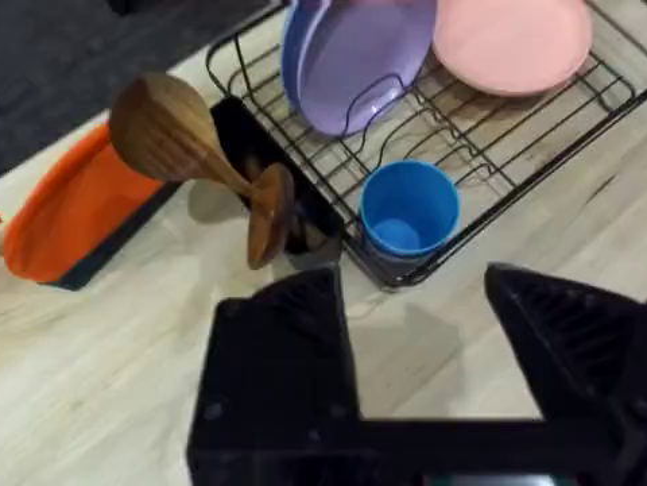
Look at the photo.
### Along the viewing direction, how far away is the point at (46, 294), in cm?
49.0 cm.

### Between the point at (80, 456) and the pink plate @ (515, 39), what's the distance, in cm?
63.2 cm.

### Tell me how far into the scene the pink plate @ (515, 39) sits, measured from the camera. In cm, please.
57.4 cm.

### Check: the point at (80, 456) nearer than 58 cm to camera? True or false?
True.

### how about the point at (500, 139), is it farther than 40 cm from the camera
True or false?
True.

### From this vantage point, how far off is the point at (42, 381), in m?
0.464 m.

